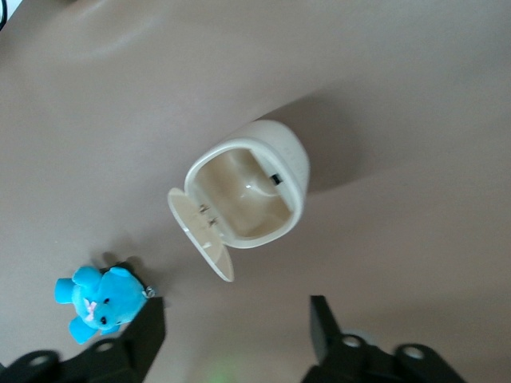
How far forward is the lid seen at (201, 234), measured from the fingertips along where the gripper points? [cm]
about 21 cm

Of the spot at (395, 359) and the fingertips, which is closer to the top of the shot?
the fingertips

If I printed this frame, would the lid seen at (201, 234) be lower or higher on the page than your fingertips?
higher

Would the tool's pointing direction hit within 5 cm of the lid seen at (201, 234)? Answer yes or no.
no

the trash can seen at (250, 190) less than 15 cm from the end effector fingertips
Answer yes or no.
no

